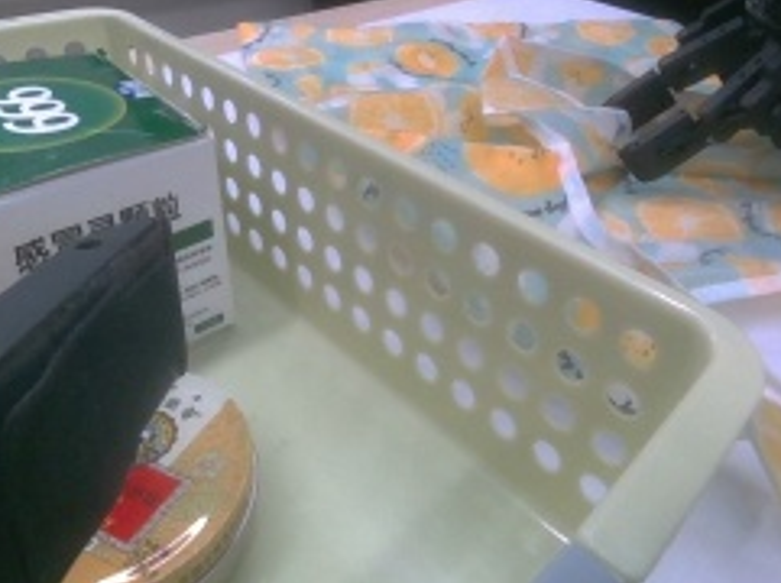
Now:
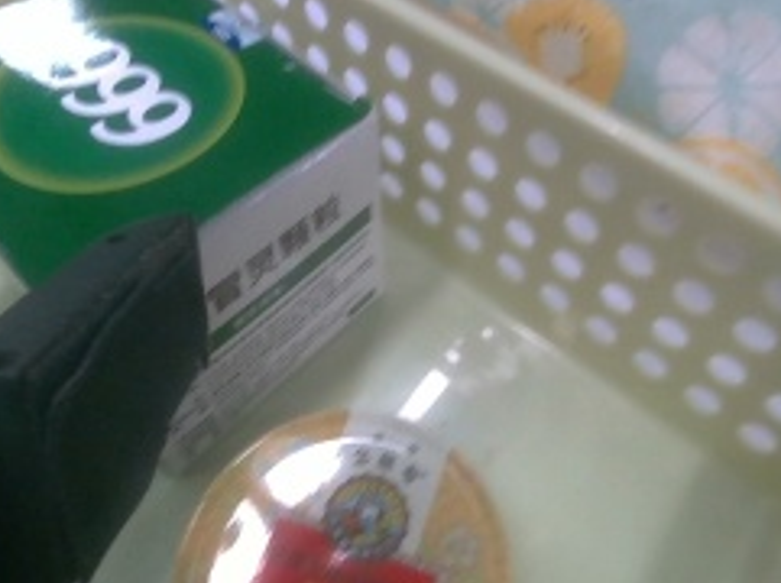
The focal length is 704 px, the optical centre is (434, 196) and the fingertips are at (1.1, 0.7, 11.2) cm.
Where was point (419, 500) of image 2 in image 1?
[188, 431]
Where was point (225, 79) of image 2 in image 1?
[112, 110]
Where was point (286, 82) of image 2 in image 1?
[157, 116]
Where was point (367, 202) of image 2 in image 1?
[208, 216]
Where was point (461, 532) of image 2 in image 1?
[214, 455]
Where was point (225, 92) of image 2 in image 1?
[108, 115]
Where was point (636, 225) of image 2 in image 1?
[395, 224]
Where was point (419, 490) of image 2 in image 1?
[191, 424]
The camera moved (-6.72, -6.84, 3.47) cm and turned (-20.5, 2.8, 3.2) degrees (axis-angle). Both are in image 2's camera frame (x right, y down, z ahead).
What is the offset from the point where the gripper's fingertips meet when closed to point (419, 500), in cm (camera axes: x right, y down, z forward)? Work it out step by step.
In image 1: (188, 431)
Lens distortion: small
Corrected for the turn = (188, 431) rotated by (20.5, -2.8, -3.2) degrees = (169, 186)
Disparity in y = 186 - 500 = -314 px
Pixels from centre = 186 - 196 = -10 px
Depth = (focal length * move down - pixels from centre * move ahead) / disparity = (704 * (-6.84) - (-10) * 3.47) / (-314) = (-4815.36 - (-34.7)) / (-314) = -4780.66 / (-314) = 15.2 cm
Right of the camera = (x - centre x) * depth / focal length = (419 - 434) * 15.2 / 704 = -0.3 cm
Down from the camera = (y - centre y) * depth / focal length = (500 - 196) * 15.2 / 704 = 6.6 cm
From the fingertips = (right, down, depth) - fingertips = (-0.3, 6.6, 15.2) - (1.1, 0.7, 11.2) = (-1.4, 5.9, 4.0) cm
Between the fingers? no
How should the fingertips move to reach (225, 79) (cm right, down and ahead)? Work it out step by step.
In image 1: (112, 110)
Lens distortion: small
Corrected for the turn = (112, 110) rotated by (20.5, -2.8, -3.2) degrees = (16, -153)
Disparity in y = -153 - 79 = -232 px
Pixels from centre = -153 - 196 = -349 px
Depth = (focal length * move down - pixels from centre * move ahead) / disparity = (704 * (-6.84) - (-349) * 3.47) / (-232) = (-4815.36 - (-1211.03)) / (-232) = -3604.33 / (-232) = 15.5 cm
Right of the camera = (x - centre x) * depth / focal length = (225 - 434) * 15.5 / 704 = -4.6 cm
Down from the camera = (y - centre y) * depth / focal length = (79 - 196) * 15.5 / 704 = -2.6 cm
From the fingertips = (right, down, depth) - fingertips = (-4.6, -2.6, 15.5) - (1.1, 0.7, 11.2) = (-5.7, -3.3, 4.3) cm
Between the fingers? no
